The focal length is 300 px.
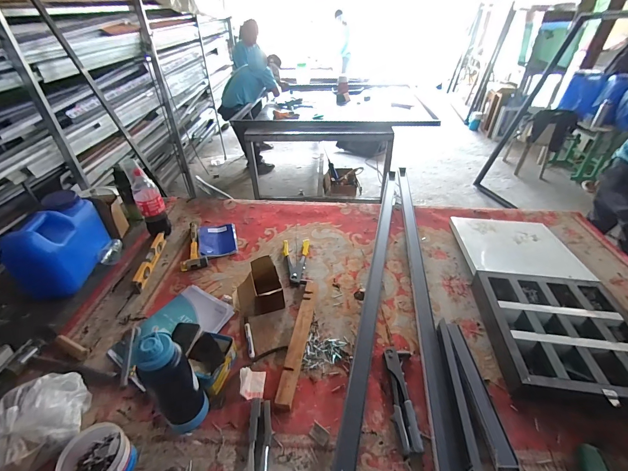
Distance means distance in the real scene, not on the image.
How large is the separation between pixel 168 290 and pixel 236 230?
0.37 meters

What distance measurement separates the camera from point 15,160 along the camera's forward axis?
4.389 feet

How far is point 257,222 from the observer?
1333 mm

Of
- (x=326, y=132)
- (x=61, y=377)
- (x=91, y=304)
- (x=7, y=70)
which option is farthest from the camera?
(x=326, y=132)

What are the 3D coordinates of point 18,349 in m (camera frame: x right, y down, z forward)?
(-0.831, 0.320, 0.834)

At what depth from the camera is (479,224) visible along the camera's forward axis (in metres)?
1.23

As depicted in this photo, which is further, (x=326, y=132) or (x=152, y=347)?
(x=326, y=132)

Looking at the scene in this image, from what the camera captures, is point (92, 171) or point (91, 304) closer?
point (91, 304)

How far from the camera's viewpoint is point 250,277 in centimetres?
100.7

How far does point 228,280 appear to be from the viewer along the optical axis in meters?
1.06

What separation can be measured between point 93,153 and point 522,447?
7.339ft

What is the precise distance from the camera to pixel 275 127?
2.48 metres

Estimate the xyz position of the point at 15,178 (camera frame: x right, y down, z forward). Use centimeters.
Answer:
(-132.1, -25.0, 131.3)

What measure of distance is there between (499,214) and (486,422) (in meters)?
0.98

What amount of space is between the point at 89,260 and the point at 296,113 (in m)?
2.07

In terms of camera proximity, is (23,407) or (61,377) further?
(61,377)

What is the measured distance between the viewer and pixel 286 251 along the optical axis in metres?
1.17

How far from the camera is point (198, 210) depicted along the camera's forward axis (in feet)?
4.66

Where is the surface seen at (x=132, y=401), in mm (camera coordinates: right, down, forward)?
(-461, 422, 756)

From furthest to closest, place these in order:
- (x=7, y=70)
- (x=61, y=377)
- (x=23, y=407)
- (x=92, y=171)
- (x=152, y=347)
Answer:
1. (x=92, y=171)
2. (x=7, y=70)
3. (x=61, y=377)
4. (x=23, y=407)
5. (x=152, y=347)

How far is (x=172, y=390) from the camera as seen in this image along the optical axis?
62.5cm

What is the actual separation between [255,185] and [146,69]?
113.4 centimetres

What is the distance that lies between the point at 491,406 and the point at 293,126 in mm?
2333
